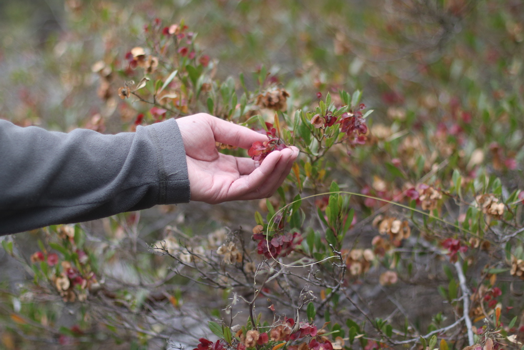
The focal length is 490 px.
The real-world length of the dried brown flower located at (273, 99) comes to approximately 2.0 inches.
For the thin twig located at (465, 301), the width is 0.4 inches.
